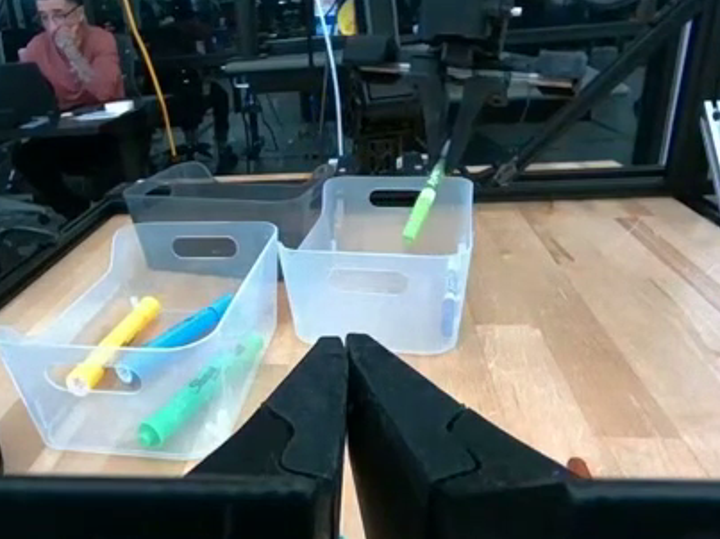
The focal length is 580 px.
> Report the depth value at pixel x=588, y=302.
The depth is 0.495 meters.
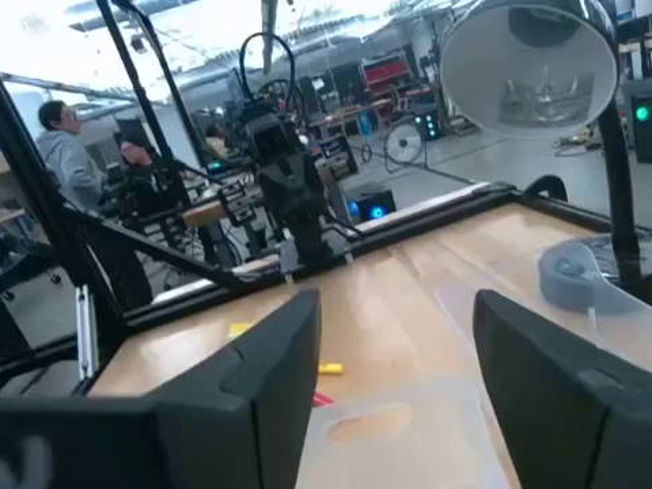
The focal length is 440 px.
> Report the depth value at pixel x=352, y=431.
The depth is 0.376 meters.
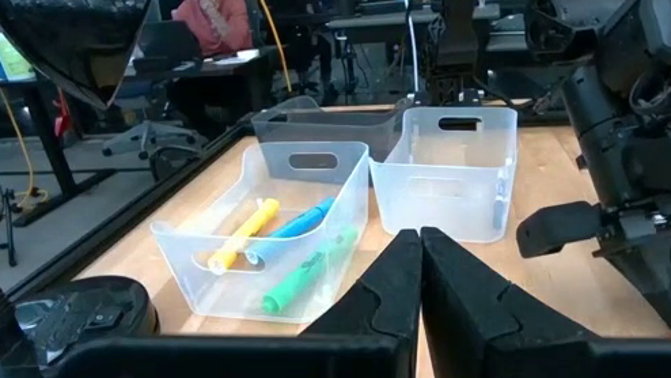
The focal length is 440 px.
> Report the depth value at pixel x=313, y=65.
The depth is 3.313 meters.
